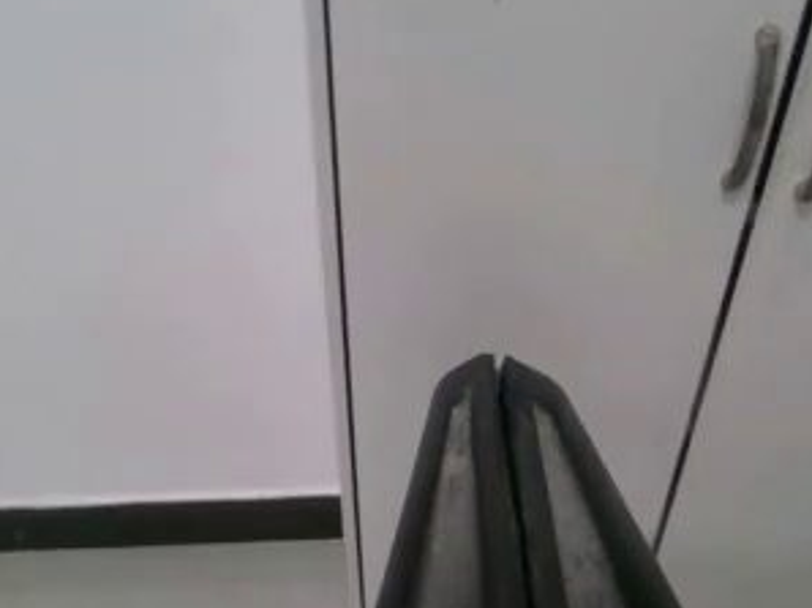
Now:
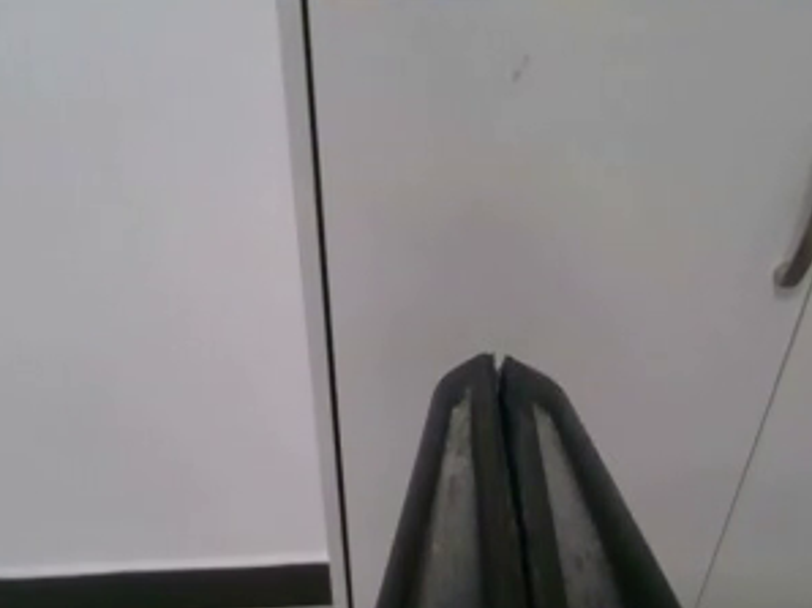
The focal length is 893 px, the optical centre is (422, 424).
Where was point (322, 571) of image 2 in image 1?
[334, 505]
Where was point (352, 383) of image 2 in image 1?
[361, 275]
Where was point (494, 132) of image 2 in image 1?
[481, 49]
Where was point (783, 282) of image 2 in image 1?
[727, 186]
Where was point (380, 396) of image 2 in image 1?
[384, 289]
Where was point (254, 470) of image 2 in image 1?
[268, 403]
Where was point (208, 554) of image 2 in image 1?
[223, 486]
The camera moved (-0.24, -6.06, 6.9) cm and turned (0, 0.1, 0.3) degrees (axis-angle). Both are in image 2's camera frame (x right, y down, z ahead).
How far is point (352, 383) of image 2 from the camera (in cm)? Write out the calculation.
Same point in image 1: (361, 275)
Lens distortion: small
Without the rotation = (361, 275) rotated by (0, -0.1, -0.3) degrees = (359, 275)
Shift in y = 275 - 383 = -108 px
Pixels from centre = 275 - 424 = -149 px
Depth = (focal length * move down - pixels from centre * move ahead) / shift = (893 * (-6.06) - (-149) * 6.9) / (-108) = (-5411.58 - (-1028.1)) / (-108) = -4383.48 / (-108) = 40.6 cm
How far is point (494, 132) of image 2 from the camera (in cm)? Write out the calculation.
Same point in image 1: (481, 49)
Lens distortion: small
Without the rotation = (481, 49) rotated by (0, -0.1, -0.3) degrees = (477, 49)
Shift in y = 49 - 132 = -83 px
Pixels from centre = 49 - 424 = -375 px
Depth = (focal length * move down - pixels from centre * move ahead) / shift = (893 * (-6.06) - (-375) * 6.9) / (-83) = (-5411.58 - (-2587.5)) / (-83) = -2824.08 / (-83) = 34.0 cm
